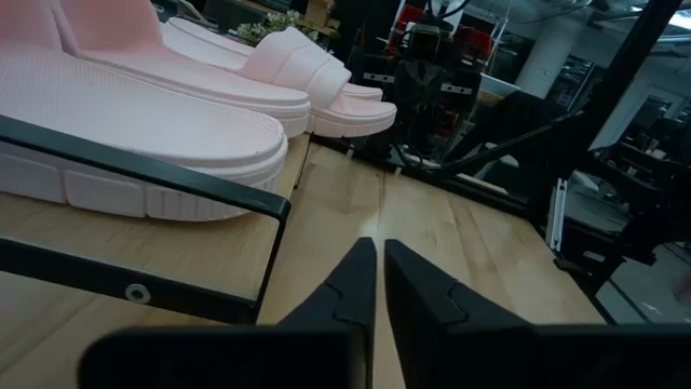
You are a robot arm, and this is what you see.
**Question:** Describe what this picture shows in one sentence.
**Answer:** A dark gripper points over a light wooden surface, with pale pink slide sandals on the left beside a black metal frame and a cluttered indoor workspace behind.

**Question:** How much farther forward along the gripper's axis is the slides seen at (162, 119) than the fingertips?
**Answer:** 0.055 m.

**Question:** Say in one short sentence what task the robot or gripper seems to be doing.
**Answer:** It seems to be handling or arranging footwear on a wooden tabletop with a small rack.

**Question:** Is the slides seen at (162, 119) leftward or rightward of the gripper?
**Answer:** My answer: left.

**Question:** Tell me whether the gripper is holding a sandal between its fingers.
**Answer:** No, it isn't.

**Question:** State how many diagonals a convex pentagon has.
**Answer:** A convex pentagon has five diagonals.

